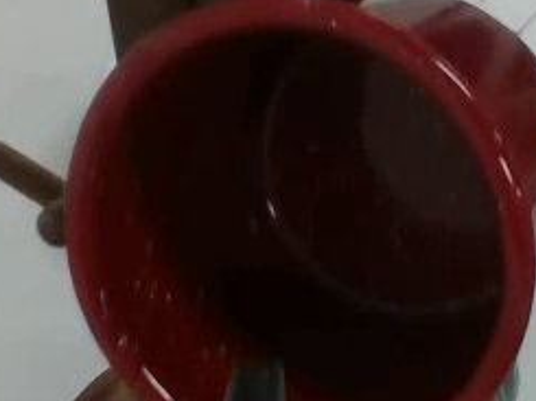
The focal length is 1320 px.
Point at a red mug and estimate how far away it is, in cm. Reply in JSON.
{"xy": [322, 182], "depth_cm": 34.4}
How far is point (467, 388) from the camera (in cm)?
25.4
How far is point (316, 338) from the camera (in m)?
0.33
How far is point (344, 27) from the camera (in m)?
0.24
